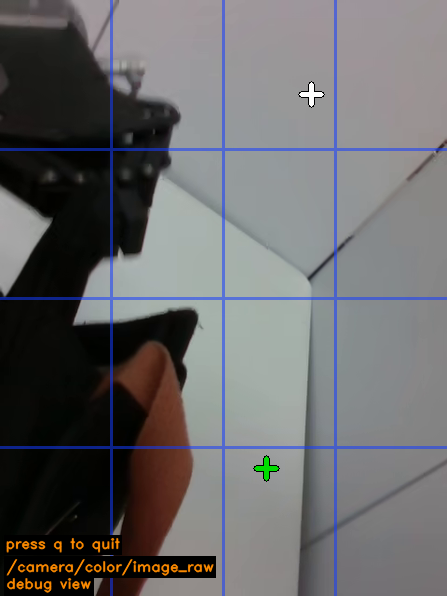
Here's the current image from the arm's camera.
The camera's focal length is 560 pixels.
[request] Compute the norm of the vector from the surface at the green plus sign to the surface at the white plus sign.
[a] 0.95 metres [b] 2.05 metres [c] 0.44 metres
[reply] [c]
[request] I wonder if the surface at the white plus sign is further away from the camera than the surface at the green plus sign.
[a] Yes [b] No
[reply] [a]
